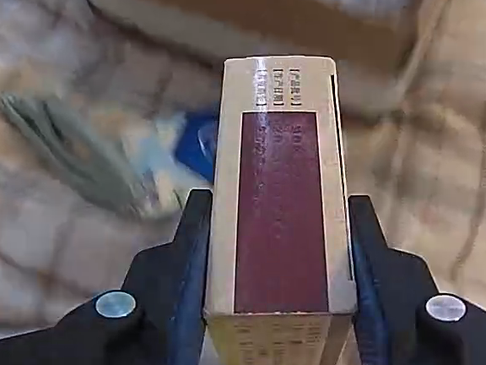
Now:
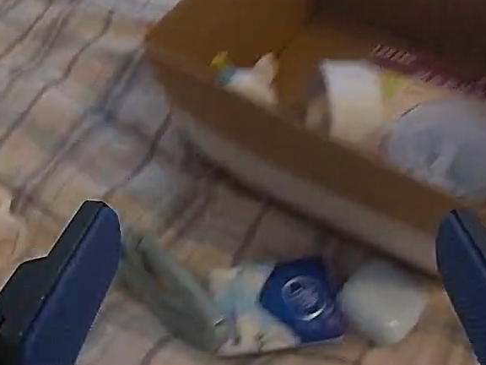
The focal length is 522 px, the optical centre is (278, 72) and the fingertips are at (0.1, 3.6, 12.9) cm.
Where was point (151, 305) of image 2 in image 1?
[66, 176]
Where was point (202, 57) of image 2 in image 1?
out of view
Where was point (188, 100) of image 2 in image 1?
out of view
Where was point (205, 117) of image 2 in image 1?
out of view
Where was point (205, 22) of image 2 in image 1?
out of view
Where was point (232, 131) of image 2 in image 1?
out of view
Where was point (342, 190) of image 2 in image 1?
[246, 23]
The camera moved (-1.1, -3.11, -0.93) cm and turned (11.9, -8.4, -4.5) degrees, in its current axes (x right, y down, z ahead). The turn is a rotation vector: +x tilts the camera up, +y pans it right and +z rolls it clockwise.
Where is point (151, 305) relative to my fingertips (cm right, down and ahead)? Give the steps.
Same point in image 1: (66, 176)
Lens distortion: too large to triangulate
Depth by eye ~ 28.5 cm
Right of the camera ~ -7.7 cm
Down from the camera ~ 14.0 cm
Offset = (right, down, depth) - fingertips = (-7.7, 14.0, 28.5) - (0.1, 3.6, 12.9) = (-7.8, 10.4, 15.6) cm
Between the fingers? no
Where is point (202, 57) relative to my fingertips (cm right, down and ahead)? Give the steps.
Same point in image 1: out of view, so can't triangulate
Depth by eye ~ 34.9 cm
Right of the camera = (x - centre x) * depth / focal length = (202 - 278) * 34.9 / 522 = -5.1 cm
Down from the camera = (y - centre y) * depth / focal length = (57 - 72) * 34.9 / 522 = -1.0 cm
Offset = (right, down, depth) - fingertips = (-5.1, -1.0, 34.9) - (0.1, 3.6, 12.9) = (-5.2, -4.6, 22.0) cm
Between the fingers? no
